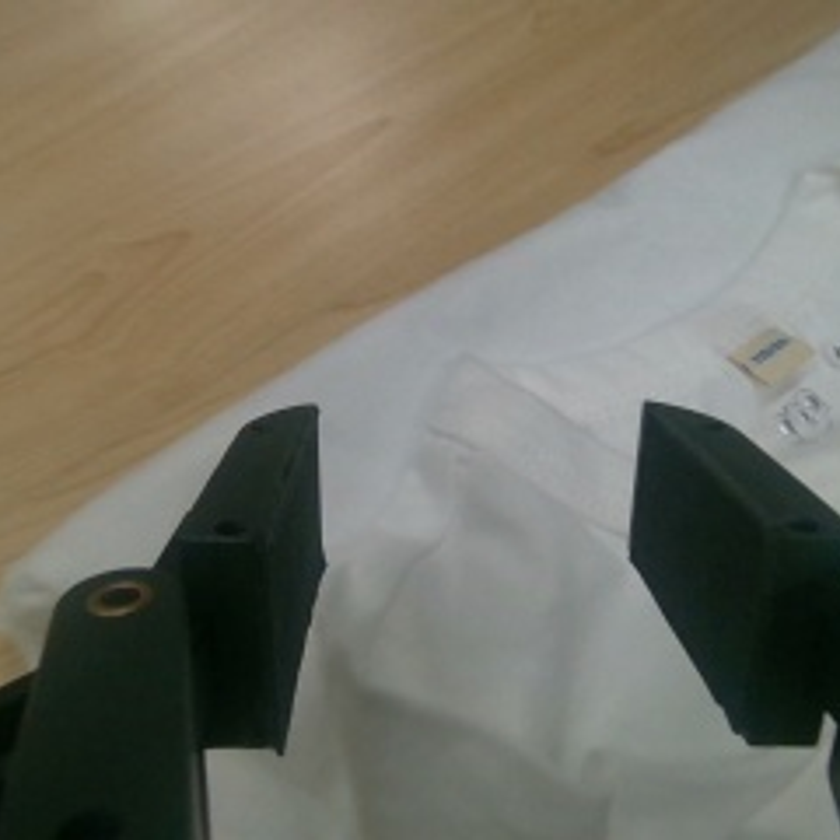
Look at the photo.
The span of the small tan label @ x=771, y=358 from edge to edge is 0.5 in.
